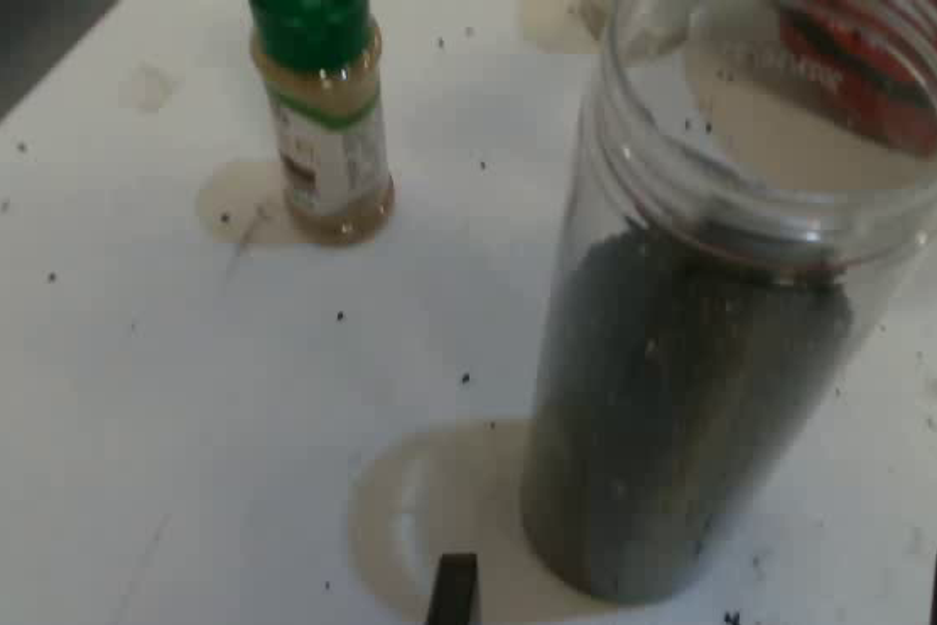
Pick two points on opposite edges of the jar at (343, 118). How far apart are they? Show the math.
Physical size ≈ 3.4 cm
Edge pixels: (275, 124), (382, 115)
Apparent size = √((382 - 275)² + (124 - 115)²) = 107 px
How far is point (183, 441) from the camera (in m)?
0.328
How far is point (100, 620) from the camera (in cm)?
30.1
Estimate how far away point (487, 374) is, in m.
0.344
